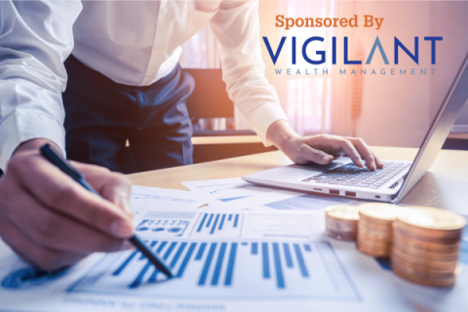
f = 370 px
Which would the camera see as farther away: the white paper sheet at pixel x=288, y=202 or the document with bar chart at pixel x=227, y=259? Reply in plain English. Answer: Of the white paper sheet at pixel x=288, y=202 and the document with bar chart at pixel x=227, y=259, the one sitting further away is the white paper sheet.
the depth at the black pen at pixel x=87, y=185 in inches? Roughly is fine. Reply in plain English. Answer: The camera is separated from the black pen at pixel x=87, y=185 by 11 inches.
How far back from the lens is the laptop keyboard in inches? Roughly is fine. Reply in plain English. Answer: The camera is separated from the laptop keyboard by 22 inches.
